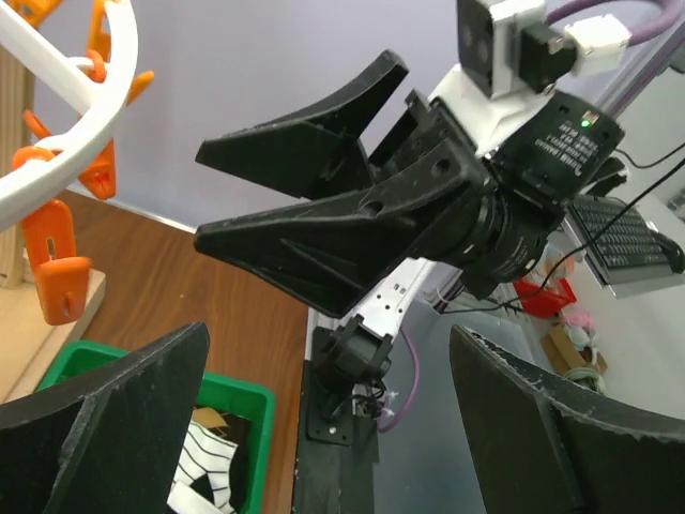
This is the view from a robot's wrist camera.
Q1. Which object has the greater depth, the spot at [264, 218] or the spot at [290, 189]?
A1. The spot at [290, 189] sits farther back.

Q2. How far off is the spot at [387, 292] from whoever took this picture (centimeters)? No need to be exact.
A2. Somewhere near 56 centimeters.

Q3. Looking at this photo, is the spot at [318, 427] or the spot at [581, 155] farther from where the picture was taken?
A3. The spot at [318, 427] is the more distant one.

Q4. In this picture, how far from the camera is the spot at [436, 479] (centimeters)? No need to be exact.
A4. 62 centimeters or so.

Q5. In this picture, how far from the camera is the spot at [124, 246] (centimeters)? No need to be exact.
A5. Somewhere near 67 centimeters.

